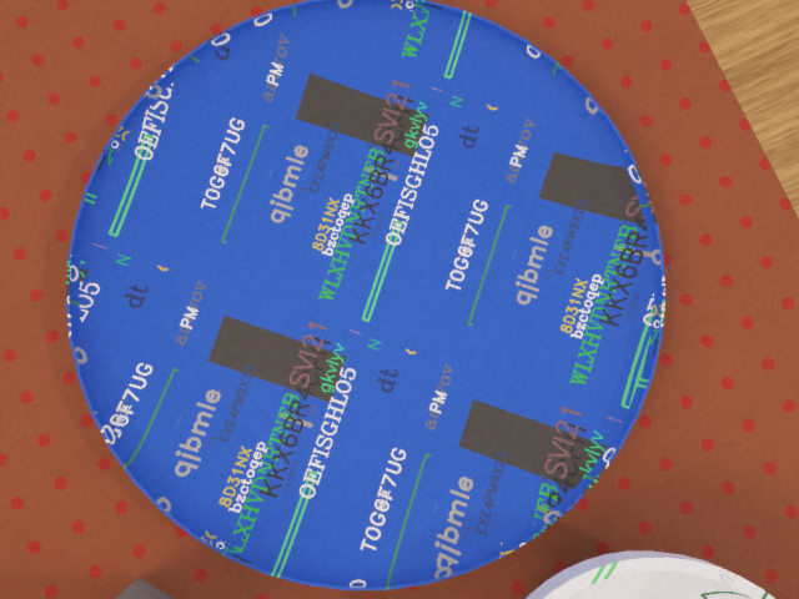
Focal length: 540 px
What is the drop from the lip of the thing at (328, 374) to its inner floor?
17 millimeters.

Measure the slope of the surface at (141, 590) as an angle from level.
90 degrees.

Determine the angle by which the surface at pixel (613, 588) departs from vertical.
49 degrees.

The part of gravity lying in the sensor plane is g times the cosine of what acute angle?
86 degrees.

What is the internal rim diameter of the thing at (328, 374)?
273 millimeters.

